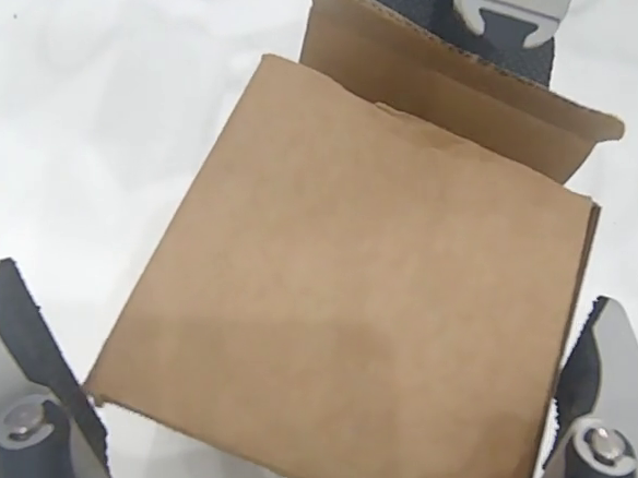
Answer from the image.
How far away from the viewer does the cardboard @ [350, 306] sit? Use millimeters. About 101 millimeters.
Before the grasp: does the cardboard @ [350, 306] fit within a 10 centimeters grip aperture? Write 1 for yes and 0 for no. 1
